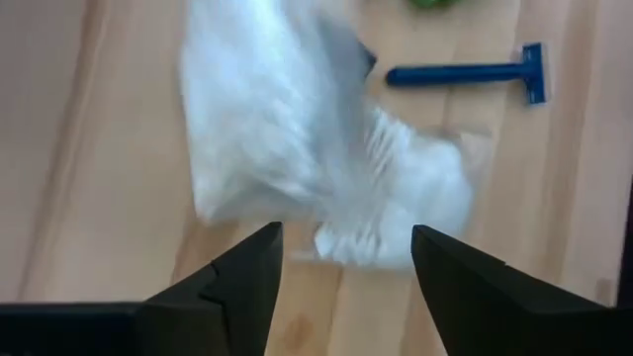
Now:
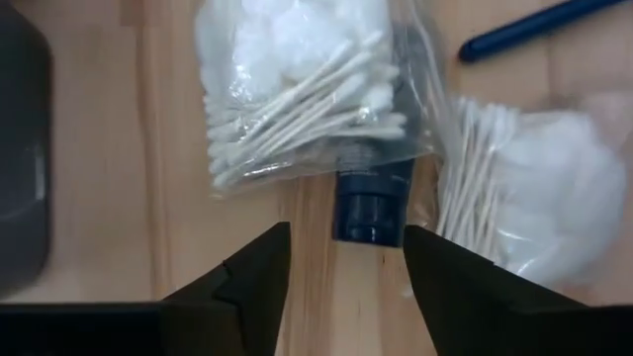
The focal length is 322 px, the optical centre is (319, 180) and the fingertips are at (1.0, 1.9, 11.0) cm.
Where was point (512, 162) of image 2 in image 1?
[402, 166]
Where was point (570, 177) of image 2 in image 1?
[436, 188]
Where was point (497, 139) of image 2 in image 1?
[395, 146]
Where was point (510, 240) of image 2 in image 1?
[387, 224]
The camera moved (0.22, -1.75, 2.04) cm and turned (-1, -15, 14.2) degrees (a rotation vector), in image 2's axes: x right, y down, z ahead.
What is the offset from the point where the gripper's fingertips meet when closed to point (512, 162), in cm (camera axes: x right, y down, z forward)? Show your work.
In image 1: (402, 166)
Lens distortion: small
Corrected for the turn = (402, 166) rotated by (1, 15, -14.2) degrees = (492, 125)
Shift in y = 125 - 162 = -37 px
Pixels from centre = 125 - 180 = -55 px
Depth = (focal length * move down - pixels from centre * move ahead) / shift = (322 * (-1.75) - (-55) * 2.04) / (-37) = (-563.5 - (-112.2)) / (-37) = -451.3 / (-37) = 12.2 cm
Right of the camera = (x - centre x) * depth / focal length = (512 - 319) * 12.2 / 322 = 7.3 cm
Down from the camera = (y - centre y) * depth / focal length = (162 - 180) * 12.2 / 322 = -0.7 cm
Offset = (right, down, depth) - fingertips = (7.3, -0.7, 12.2) - (1.0, 1.9, 11.0) = (6.3, -2.6, 1.2) cm
Between the fingers? no
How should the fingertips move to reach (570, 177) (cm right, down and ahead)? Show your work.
In image 1: (436, 188)
Lens distortion: small
Corrected for the turn = (436, 188) rotated by (1, 15, -14.2) degrees = (541, 138)
Shift in y = 138 - 177 = -39 px
Pixels from centre = 138 - 180 = -42 px
Depth = (focal length * move down - pixels from centre * move ahead) / shift = (322 * (-1.75) - (-42) * 2.04) / (-39) = (-563.5 - (-85.68)) / (-39) = -477.82 / (-39) = 12.3 cm
Right of the camera = (x - centre x) * depth / focal length = (570 - 319) * 12.3 / 322 = 9.6 cm
Down from the camera = (y - centre y) * depth / focal length = (177 - 180) * 12.3 / 322 = -0.1 cm
Offset = (right, down, depth) - fingertips = (9.6, -0.1, 12.3) - (1.0, 1.9, 11.0) = (8.6, -2.0, 1.3) cm
Between the fingers? no
